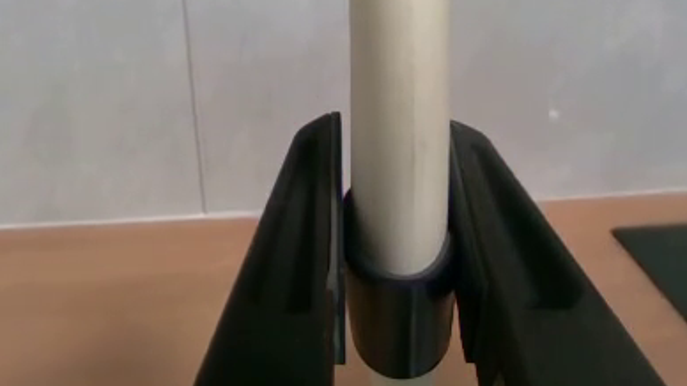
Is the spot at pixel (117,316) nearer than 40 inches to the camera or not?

Yep.

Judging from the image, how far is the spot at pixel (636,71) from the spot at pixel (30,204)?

About 29.7 inches.

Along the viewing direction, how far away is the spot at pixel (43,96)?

About 23.7 inches.

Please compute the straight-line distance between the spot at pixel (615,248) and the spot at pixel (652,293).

About 3.1 inches.

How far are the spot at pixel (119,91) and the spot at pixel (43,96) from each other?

About 3.1 inches.

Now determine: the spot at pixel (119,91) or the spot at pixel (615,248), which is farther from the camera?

The spot at pixel (615,248).

